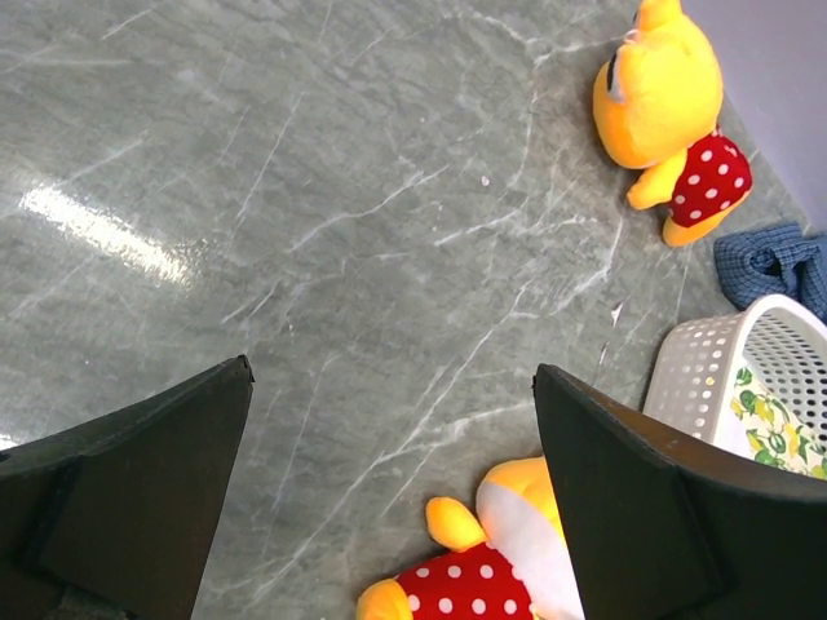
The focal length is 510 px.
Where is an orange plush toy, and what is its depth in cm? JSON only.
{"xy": [659, 91], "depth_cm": 36.3}
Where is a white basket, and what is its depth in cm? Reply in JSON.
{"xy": [777, 336], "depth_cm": 48.0}
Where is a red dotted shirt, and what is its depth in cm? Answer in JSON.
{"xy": [716, 177], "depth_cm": 41.1}
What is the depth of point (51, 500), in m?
0.068
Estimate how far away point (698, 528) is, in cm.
6.4
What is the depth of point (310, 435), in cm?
30.5
